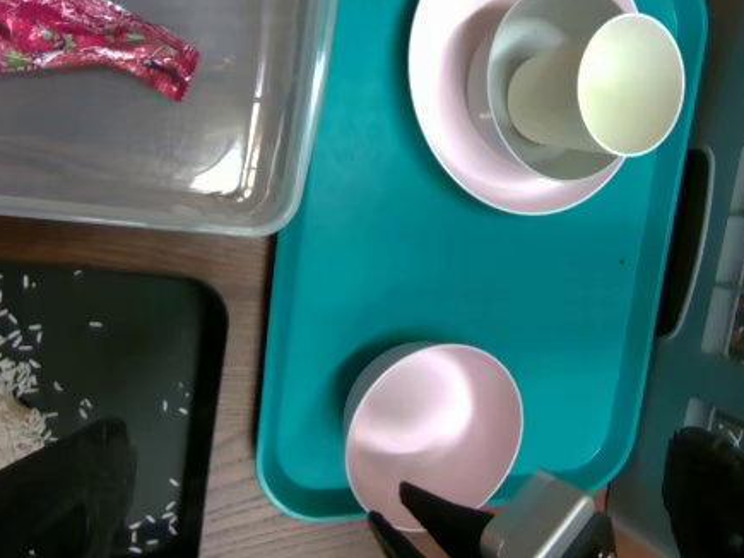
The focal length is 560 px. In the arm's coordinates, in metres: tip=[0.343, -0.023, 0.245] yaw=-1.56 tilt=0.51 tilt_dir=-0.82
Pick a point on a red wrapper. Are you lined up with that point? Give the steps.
Red wrapper: pixel (17, 19)
Spot straight below the gripper: (235, 260)
Offset right in the image ≈ -0.095 m
Offset up in the image ≈ 0.117 m
Image right, in the arm's axes = (cos(yaw), sin(yaw)) = (cos(-1.56), sin(-1.56)) = (0.011, -1.000)
Image up, in the arm's axes = (-sin(yaw), cos(yaw)) = (1.000, 0.011)
Move = offset right × image right + offset up × image up = -0.095 × (0.011, -1.000) + 0.117 × (1.000, 0.011) = (0.116, 0.096) m
Goal = tip + move = (0.343, -0.023) + (0.116, 0.096) = (0.459, 0.073) m
Distance to move = √(0.116² + 0.096²) = 0.151 m
Lined up (within 0.02 m)? 0.151 ≥ 0.02, so no
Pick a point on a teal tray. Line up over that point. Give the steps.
Teal tray: pixel (409, 266)
Spot straight below the gripper: (235, 260)
Offset right in the image ≈ 0.111 m
Offset up in the image ≈ -0.008 m
Image right, in the arm's axes = (cos(yaw), sin(yaw)) = (cos(-1.56), sin(-1.56)) = (0.011, -1.000)
Image up, in the arm's axes = (-sin(yaw), cos(yaw)) = (1.000, 0.011)
Move = offset right × image right + offset up × image up = 0.111 × (0.011, -1.000) + (-0.008) × (1.000, 0.011) = (-0.007, -0.111) m
Goal = tip + move = (0.343, -0.023) + (-0.007, -0.111) = (0.336, -0.134) m
Distance to move = √((-0.007)² + (-0.111)²) = 0.111 m
Already lined up (within 0.02 m)? 0.111 ≥ 0.02, so no
